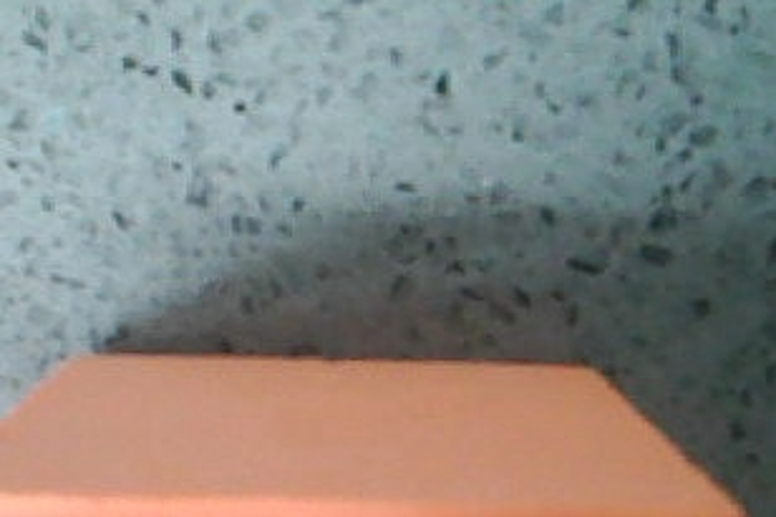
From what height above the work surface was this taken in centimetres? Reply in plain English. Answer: The camera is 14.9 centimetres above the work surface.
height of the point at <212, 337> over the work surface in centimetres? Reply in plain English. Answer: The point at <212, 337> is 0.0 centimetres above the work surface.
